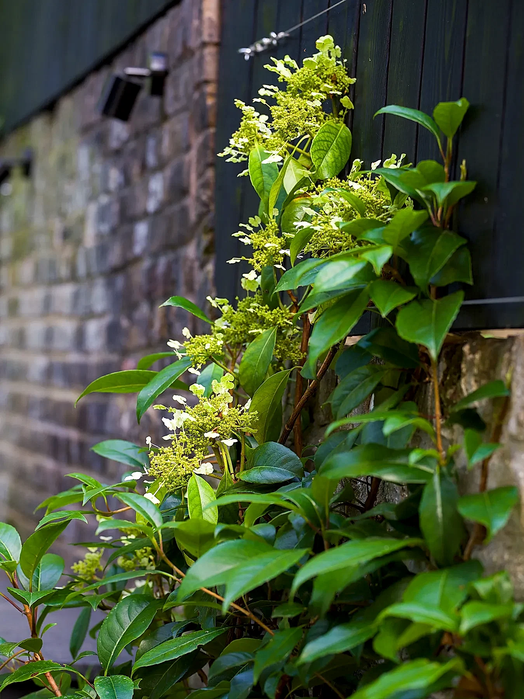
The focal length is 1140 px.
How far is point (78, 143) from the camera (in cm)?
300.1
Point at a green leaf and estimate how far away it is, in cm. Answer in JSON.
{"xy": [350, 556], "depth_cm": 112.1}
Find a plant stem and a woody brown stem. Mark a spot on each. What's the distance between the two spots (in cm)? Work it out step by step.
Plant stem: pixel (438, 409), depth ≈ 121.7 cm
Woody brown stem: pixel (308, 394), depth ≈ 151.0 cm
Difference in the image plane ≈ 12.7 cm
Depth difference = 151.0 - 121.7 = 29.3 cm
Distance = sqrt(difference in the image plane^2 + depth difference^2) = sqrt(12.7^2 + 29.3^2) = 31.9 cm
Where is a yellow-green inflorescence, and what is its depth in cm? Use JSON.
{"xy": [199, 434], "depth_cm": 144.1}
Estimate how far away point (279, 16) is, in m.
1.845
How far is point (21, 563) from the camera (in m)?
1.461
